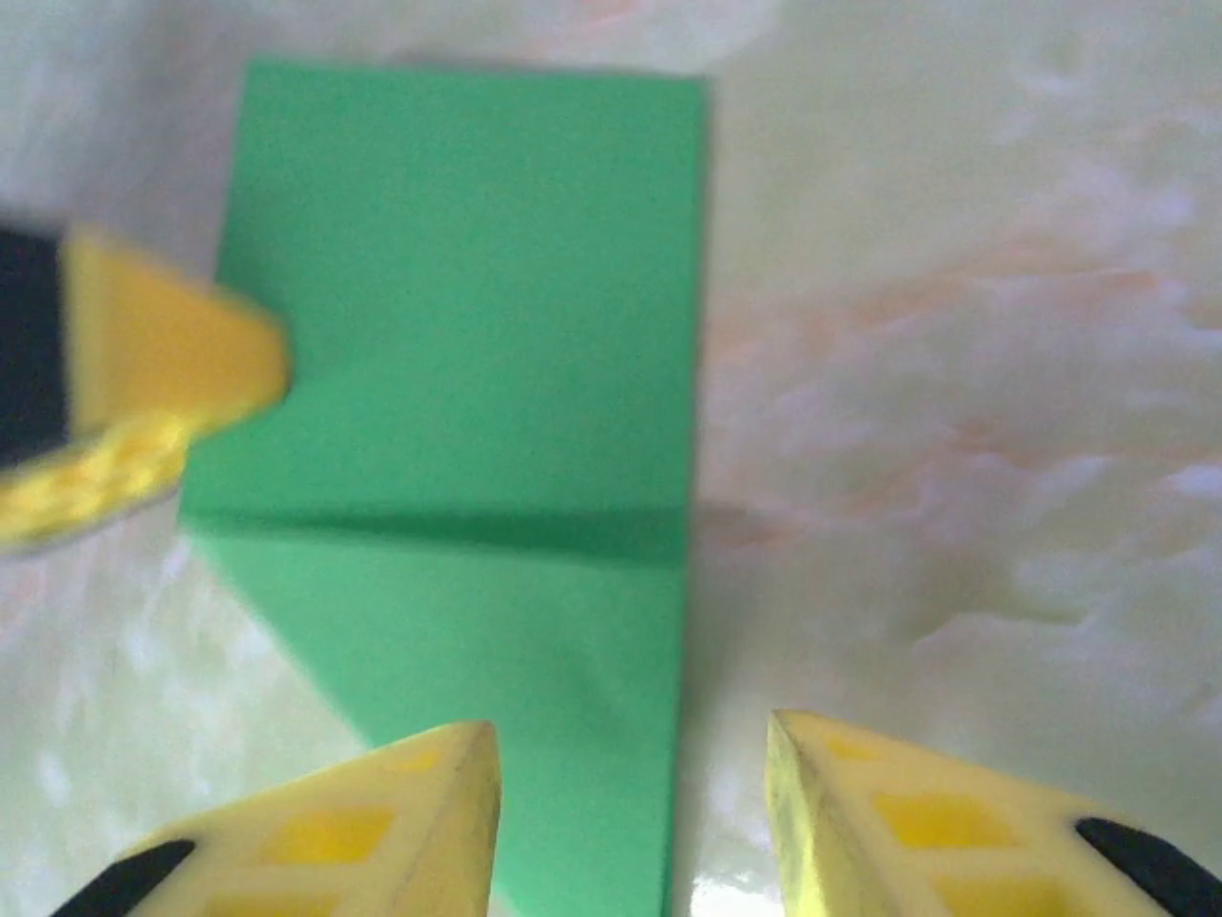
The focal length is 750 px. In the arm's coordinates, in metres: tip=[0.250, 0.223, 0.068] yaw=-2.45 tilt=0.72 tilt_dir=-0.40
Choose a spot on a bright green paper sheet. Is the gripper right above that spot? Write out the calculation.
Bright green paper sheet: pixel (451, 520)
Spot straight below the gripper: (739, 695)
Offset right in the image ≈ -0.049 m
Offset up in the image ≈ 0.035 m
Image right, in the arm's axes = (cos(yaw), sin(yaw)) = (cos(-2.45), sin(-2.45)) = (-0.770, -0.638)
Image up, in the arm's axes = (-sin(yaw), cos(yaw)) = (0.638, -0.770)
Move = offset right × image right + offset up × image up = -0.049 × (-0.770, -0.638) + 0.035 × (0.638, -0.770) = (0.060, 0.004) m
Goal = tip + move = (0.250, 0.223) + (0.060, 0.004) = (0.310, 0.227) m
Length of the move = √(0.060² + 0.004²) = 0.060 m
Lined up (within 0.02 m)? 0.060 ≥ 0.02, so no
